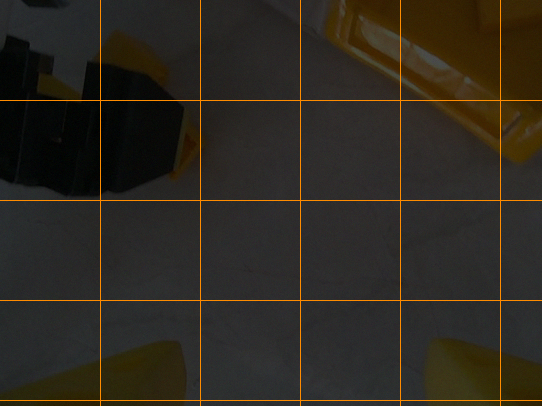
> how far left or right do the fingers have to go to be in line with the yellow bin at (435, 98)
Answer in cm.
right by 6.5 centimetres
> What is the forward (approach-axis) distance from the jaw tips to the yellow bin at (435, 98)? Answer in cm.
~14.0 centimetres
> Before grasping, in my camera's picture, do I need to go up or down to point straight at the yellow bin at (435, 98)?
up
